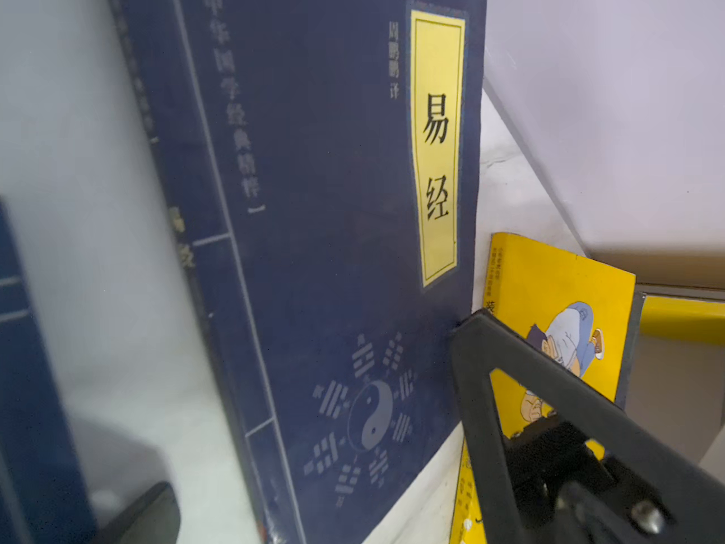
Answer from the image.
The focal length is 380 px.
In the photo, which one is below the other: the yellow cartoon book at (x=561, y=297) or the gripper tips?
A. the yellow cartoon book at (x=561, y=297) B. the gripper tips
B
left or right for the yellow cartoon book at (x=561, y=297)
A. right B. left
A
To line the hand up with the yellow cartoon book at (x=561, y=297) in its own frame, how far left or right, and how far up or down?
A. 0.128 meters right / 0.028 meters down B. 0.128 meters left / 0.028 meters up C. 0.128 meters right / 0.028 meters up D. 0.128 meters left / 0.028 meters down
A
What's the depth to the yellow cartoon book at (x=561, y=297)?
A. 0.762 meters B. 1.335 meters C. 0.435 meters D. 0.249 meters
D
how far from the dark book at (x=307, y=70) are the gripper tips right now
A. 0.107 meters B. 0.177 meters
A
